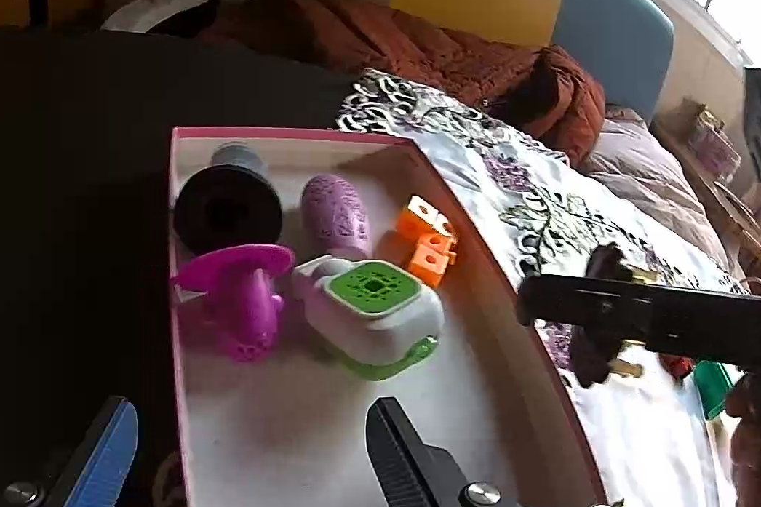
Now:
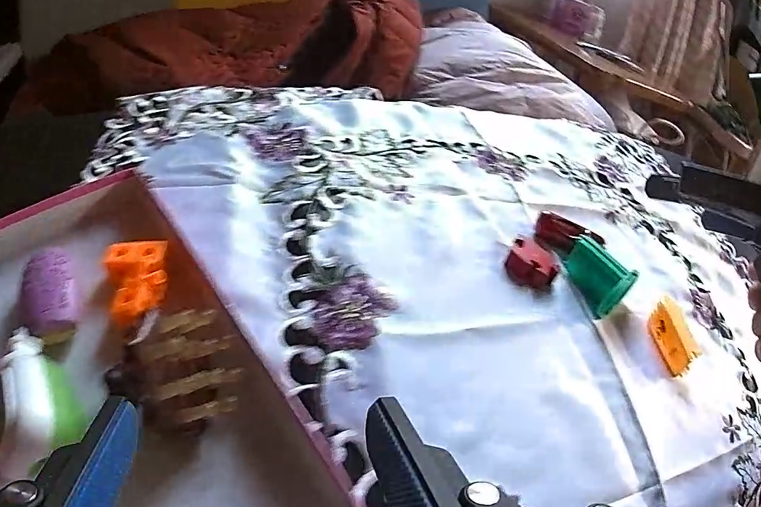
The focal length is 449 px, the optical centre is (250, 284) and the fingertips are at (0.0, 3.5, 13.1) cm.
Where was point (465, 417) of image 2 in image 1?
[625, 455]
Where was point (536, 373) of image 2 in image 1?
[669, 441]
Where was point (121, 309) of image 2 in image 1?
[423, 267]
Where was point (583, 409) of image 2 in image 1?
[692, 483]
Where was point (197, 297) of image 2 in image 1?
[474, 283]
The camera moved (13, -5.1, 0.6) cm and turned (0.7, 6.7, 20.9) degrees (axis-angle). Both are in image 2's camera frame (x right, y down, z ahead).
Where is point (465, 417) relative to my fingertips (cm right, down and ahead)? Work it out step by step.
Same point in image 1: (625, 455)
Lens distortion: too large to triangulate
Depth by eye ≈ 21.7 cm
Right of the camera ≈ 11.7 cm
Down from the camera ≈ 7.3 cm
Offset = (right, down, depth) − fingertips = (11.7, 7.3, 21.7) − (0.0, 3.5, 13.1) = (11.7, 3.8, 8.6) cm
Is that point where the fingertips would close? no
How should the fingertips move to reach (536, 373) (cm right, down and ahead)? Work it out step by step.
Same point in image 1: (669, 441)
Lens distortion: too large to triangulate
Depth by eye ≈ 23.6 cm
Right of the camera ≈ 17.9 cm
Down from the camera ≈ 5.6 cm
Offset = (right, down, depth) − fingertips = (17.9, 5.6, 23.6) − (0.0, 3.5, 13.1) = (17.9, 2.1, 10.5) cm
Is that point where the fingertips would close? no
